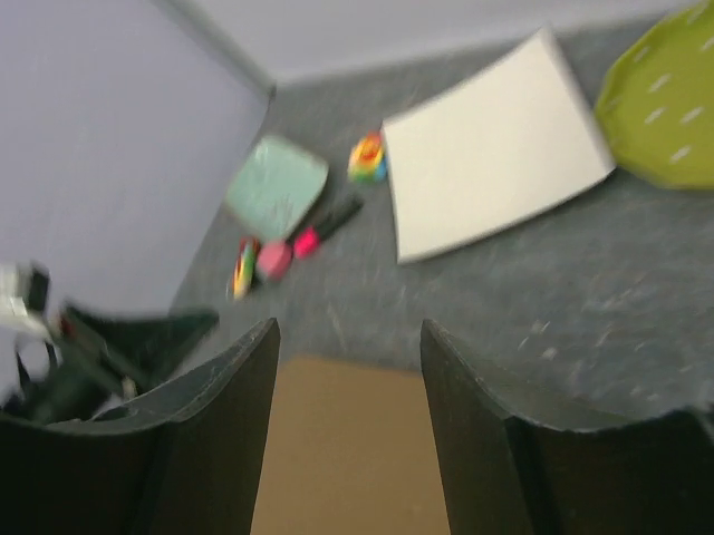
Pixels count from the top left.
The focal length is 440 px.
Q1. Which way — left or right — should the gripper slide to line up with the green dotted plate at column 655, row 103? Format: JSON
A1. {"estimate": "right"}

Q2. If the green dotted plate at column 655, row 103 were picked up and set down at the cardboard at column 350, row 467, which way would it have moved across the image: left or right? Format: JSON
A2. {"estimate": "left"}

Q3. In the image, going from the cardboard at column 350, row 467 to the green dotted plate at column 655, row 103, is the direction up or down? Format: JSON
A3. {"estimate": "up"}

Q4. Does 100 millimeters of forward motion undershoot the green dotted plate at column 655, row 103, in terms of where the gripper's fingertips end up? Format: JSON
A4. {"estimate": true}

